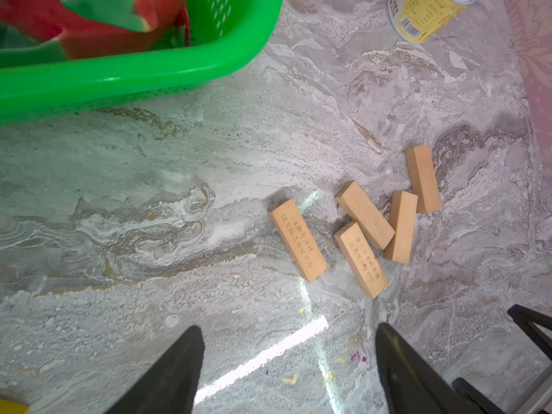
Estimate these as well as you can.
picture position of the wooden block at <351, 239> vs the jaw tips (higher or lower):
Higher
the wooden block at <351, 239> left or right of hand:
Right
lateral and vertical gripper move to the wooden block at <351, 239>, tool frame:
6 cm right, 5 cm down
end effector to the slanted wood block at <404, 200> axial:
17 cm
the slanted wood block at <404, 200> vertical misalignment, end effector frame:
3 cm down
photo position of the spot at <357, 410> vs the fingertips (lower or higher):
Lower
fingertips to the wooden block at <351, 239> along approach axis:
14 cm
